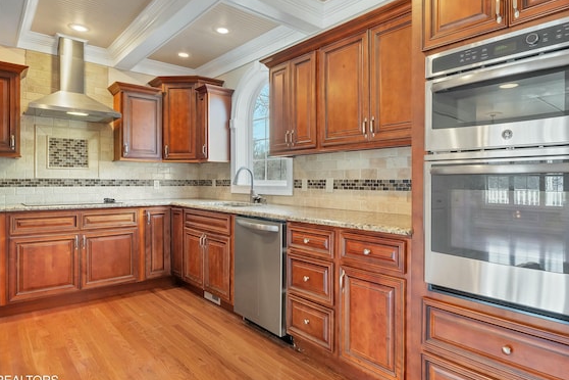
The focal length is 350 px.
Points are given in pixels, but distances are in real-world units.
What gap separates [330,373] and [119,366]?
1347mm

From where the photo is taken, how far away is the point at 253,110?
14.1ft

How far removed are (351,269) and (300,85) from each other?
5.06 feet

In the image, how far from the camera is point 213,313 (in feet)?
10.6

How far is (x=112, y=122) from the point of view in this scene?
4.34 meters

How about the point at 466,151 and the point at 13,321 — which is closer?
the point at 466,151

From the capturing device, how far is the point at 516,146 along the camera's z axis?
4.61ft

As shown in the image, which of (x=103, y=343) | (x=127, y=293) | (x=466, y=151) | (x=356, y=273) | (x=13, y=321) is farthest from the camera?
(x=127, y=293)

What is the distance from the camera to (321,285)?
7.43ft

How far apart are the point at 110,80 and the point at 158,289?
2587 millimetres

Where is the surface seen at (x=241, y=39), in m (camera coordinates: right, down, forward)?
(-0.47, -1.64, 3.83)

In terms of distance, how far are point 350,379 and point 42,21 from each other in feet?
13.7

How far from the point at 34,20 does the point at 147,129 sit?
1.46m

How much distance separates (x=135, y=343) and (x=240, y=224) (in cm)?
114

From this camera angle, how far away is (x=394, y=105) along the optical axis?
2.22 metres

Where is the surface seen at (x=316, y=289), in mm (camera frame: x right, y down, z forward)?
(209, 640, 2300)

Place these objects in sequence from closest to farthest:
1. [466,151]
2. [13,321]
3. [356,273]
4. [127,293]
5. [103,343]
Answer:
1. [466,151]
2. [356,273]
3. [103,343]
4. [13,321]
5. [127,293]

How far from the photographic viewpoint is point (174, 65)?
476 centimetres

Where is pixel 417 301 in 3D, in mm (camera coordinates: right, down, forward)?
(663, 555, 1763)

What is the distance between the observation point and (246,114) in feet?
14.2

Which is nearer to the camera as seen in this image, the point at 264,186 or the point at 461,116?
the point at 461,116

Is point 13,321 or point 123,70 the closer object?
point 13,321

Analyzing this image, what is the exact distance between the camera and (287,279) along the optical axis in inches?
99.1
